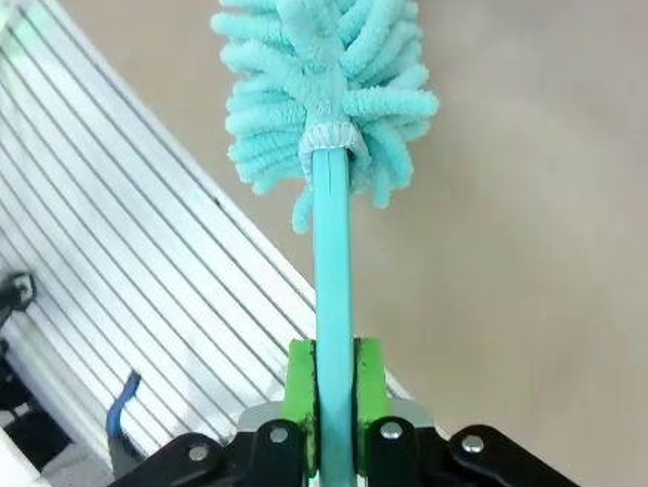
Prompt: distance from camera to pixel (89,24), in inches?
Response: Approximately 14.9 inches.

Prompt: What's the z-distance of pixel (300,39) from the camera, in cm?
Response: Approximately 12.4 centimeters.

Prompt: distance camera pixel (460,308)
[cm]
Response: Approximately 36.7 centimeters.

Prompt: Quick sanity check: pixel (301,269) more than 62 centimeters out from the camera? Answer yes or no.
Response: No.

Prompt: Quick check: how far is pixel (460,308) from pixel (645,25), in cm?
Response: Approximately 23.4 centimeters.

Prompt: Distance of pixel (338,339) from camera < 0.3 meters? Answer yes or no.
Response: Yes.

